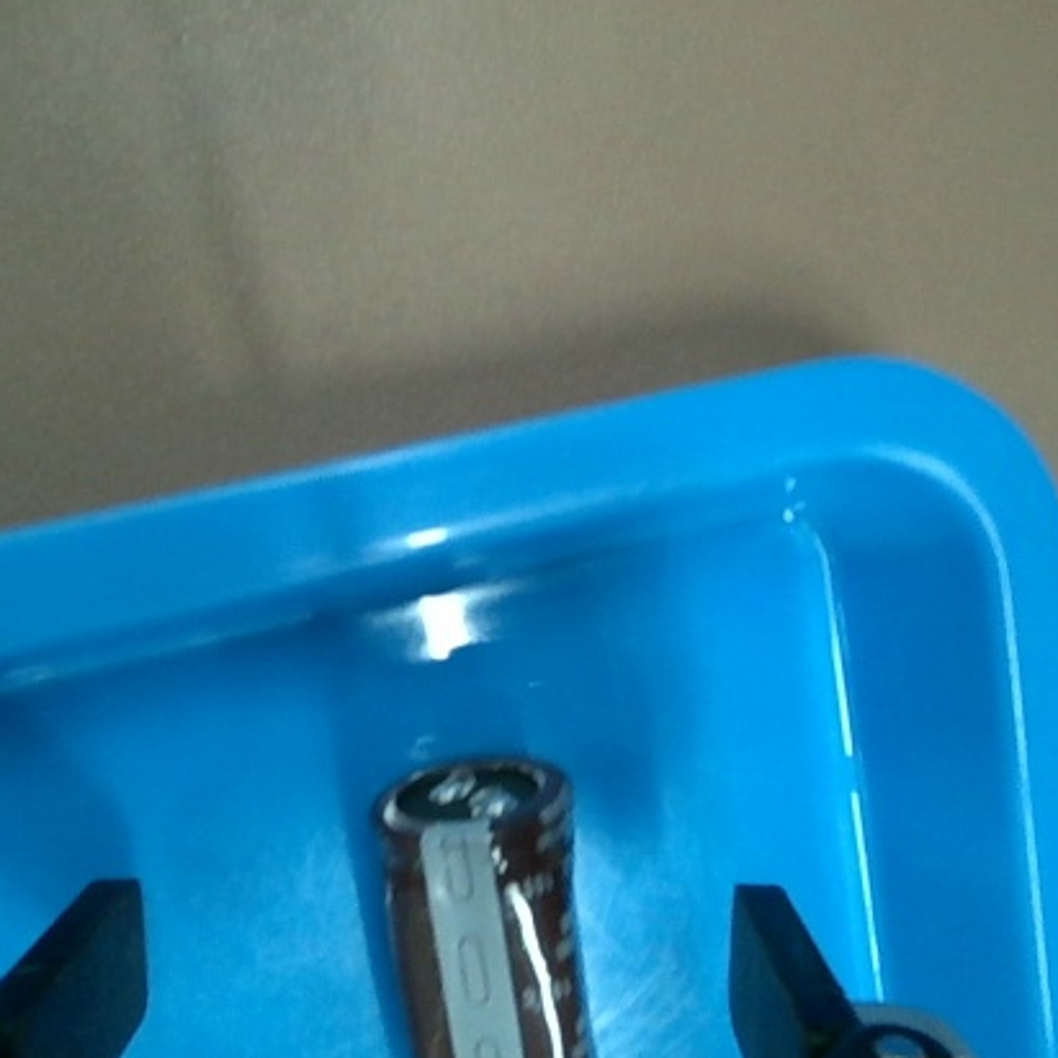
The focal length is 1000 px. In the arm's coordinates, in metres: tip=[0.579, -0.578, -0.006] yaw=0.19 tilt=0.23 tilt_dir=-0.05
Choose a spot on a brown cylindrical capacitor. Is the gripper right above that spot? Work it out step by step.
Brown cylindrical capacitor: pixel (477, 830)
Spot straight below the gripper: (437, 941)
Gap right in the image ≈ 0.002 m
Gap up in the image ≈ 0.031 m
Image right, in the arm's axes = (cos(yaw), sin(yaw)) = (cos(0.19), sin(0.19)) = (0.982, 0.189)
Image up, in the arm's axes = (-sin(yaw), cos(yaw)) = (-0.189, 0.982)
Move = gap right × image right + gap up × image up = 0.002 × (0.982, 0.189) + 0.031 × (-0.189, 0.982) = (-0.004, 0.031) m
New position = tip + move = (0.579, -0.578) + (-0.004, 0.031) = (0.575, -0.547) m
Distance to move = √((-0.004)² + 0.031²) = 0.031 m
Lined up (within 0.02 m)? 0.031 ≥ 0.02, so no
